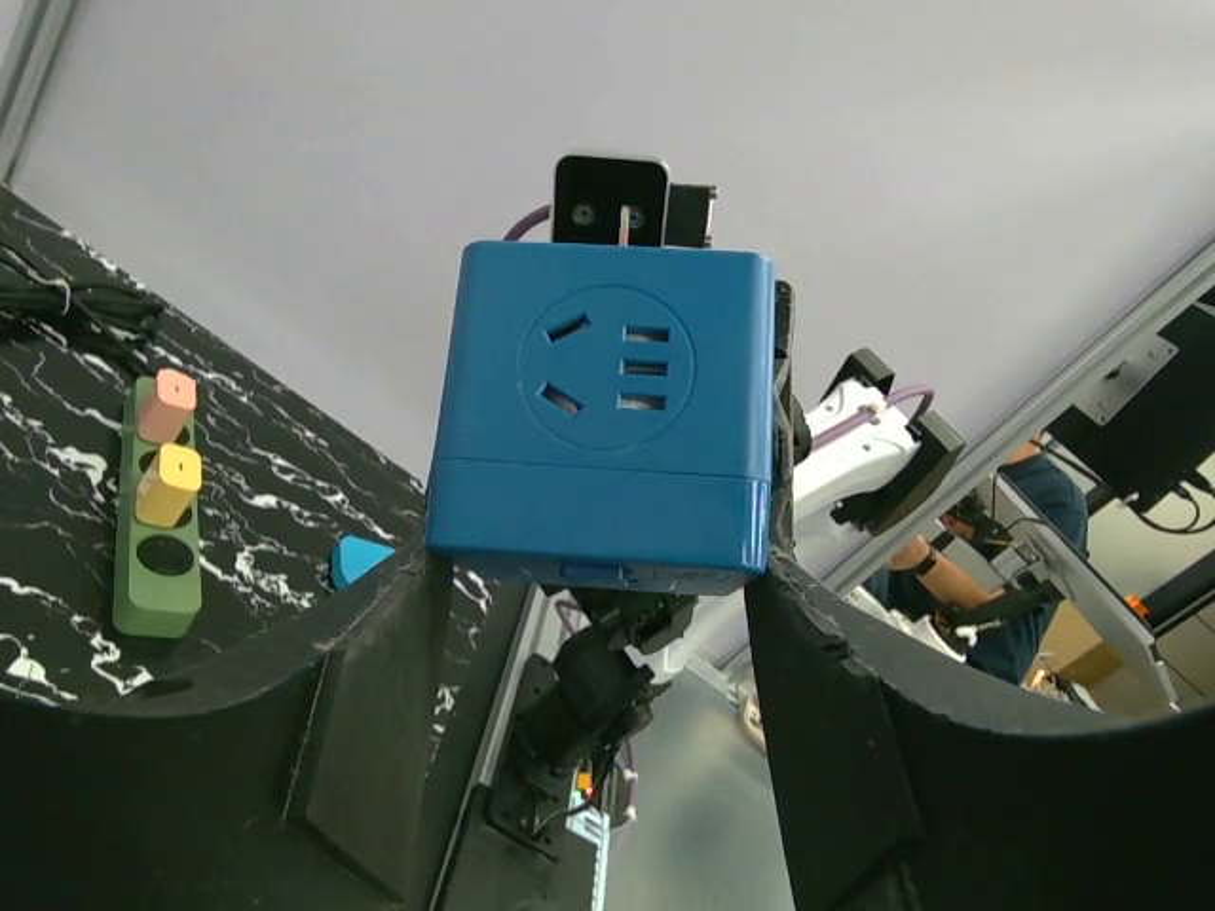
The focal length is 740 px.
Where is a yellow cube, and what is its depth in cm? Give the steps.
Location: (171, 483)
Opposite edges: (150, 524), (188, 448)
Apparent size = √((188 − 150)² + (524 − 448)²) = 85 px
Real size ≈ 6.0 cm
Depth = focal length × real size / apparent size = 740 × 6.0 / 85 = 52.2 cm
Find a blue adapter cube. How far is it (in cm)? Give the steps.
Location: (604, 441)
Opposite edges: (594, 585), (615, 246)
Apparent size = √((615 − 594)² + (585 − 246)²) = 340 px
Real size ≈ 6.1 cm
Depth = focal length × real size / apparent size = 740 × 6.1 / 340 = 13.3 cm
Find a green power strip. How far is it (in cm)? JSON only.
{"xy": [158, 574], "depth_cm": 50.0}
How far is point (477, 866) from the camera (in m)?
0.530
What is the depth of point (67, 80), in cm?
74.6
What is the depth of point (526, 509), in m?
0.125
